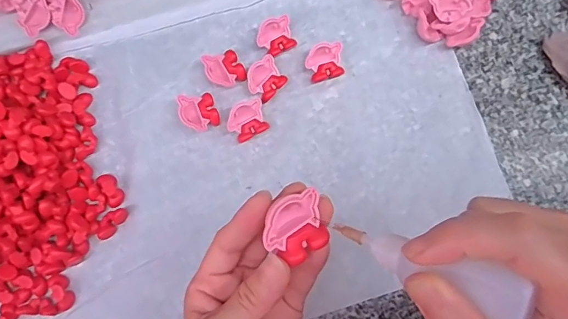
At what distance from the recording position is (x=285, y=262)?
8.59 inches

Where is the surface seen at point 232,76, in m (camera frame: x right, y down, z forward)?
(-0.047, -0.077, 0.399)

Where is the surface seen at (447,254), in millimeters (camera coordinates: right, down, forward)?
(62, 36, 163)

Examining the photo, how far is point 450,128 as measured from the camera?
413 mm

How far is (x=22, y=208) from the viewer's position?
35.1 cm

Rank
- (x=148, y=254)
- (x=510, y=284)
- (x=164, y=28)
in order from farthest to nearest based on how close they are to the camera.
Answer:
(x=164, y=28) > (x=148, y=254) > (x=510, y=284)

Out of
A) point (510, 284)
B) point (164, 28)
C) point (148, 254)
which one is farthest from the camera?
point (164, 28)

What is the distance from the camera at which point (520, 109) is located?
1.379 feet

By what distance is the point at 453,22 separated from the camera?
1.318 feet

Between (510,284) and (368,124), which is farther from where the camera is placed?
(368,124)

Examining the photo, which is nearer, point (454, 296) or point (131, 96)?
point (454, 296)

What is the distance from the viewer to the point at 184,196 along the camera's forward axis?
0.386 metres

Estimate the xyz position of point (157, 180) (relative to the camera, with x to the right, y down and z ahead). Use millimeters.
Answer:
(-114, 19, 387)

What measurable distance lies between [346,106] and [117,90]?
21.6 centimetres

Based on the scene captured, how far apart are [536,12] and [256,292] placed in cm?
41.0

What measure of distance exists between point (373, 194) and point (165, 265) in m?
0.198

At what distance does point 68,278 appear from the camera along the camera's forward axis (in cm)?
37.2

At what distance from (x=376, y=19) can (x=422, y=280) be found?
0.322 meters

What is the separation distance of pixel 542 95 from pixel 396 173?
0.543 ft

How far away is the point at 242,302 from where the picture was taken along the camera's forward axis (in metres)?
0.215

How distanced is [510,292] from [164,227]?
29.1cm

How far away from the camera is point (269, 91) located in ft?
1.309

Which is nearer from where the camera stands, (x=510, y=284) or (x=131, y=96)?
(x=510, y=284)
